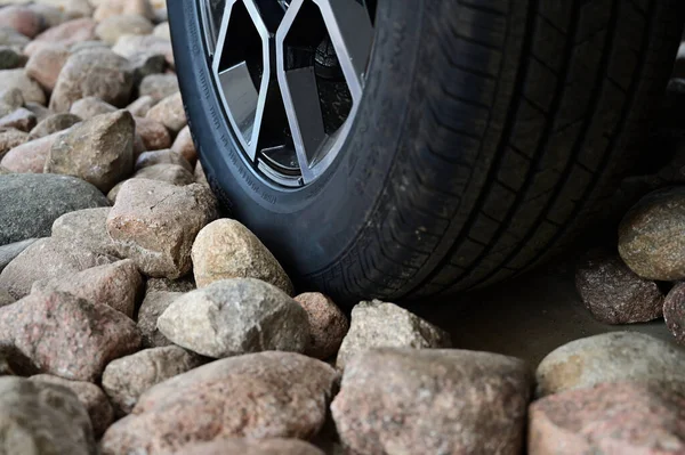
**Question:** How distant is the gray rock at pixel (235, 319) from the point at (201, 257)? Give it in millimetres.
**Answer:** Approx. 167 millimetres

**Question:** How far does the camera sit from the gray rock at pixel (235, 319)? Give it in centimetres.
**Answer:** Approx. 106.2 centimetres

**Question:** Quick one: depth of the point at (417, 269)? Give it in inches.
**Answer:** Approx. 42.6 inches

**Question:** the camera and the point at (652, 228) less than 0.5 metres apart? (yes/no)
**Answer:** No

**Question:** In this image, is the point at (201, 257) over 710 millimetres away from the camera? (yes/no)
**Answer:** Yes

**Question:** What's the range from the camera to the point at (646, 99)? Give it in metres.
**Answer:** Approx. 1.018 metres

